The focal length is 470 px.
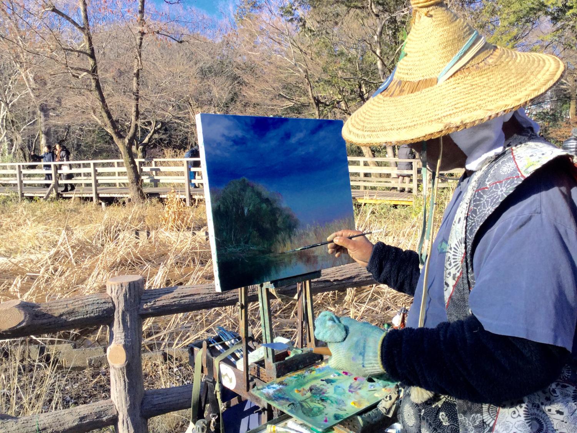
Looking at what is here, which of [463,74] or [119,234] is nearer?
[463,74]

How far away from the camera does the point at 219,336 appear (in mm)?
2203

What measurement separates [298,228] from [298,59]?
11731 millimetres

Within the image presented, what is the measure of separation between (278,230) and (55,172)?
13.7m

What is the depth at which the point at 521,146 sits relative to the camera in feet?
3.66

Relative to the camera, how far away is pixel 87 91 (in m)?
10.0

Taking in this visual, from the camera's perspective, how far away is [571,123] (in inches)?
522

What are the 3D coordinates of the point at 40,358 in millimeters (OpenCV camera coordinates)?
(-2028, 1161, 3830)

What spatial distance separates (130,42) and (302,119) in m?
9.66

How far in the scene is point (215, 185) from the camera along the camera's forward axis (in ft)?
6.35

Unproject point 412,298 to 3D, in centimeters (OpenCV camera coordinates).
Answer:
(108, 72, 409)

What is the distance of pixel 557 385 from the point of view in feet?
3.52

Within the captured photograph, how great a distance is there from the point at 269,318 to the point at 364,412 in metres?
0.61

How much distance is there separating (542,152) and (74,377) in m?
3.84

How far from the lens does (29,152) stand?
2523cm

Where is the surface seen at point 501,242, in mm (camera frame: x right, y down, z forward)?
(458, 56, 1008)

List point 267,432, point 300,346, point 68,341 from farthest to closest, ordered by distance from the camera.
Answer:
point 68,341
point 300,346
point 267,432

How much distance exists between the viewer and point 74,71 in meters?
8.74

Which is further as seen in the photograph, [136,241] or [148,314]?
[136,241]

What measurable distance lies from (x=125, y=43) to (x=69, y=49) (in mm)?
3611

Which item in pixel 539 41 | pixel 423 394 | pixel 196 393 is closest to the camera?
pixel 423 394

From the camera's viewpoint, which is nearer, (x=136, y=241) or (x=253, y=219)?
(x=253, y=219)

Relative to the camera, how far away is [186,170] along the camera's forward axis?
417 inches
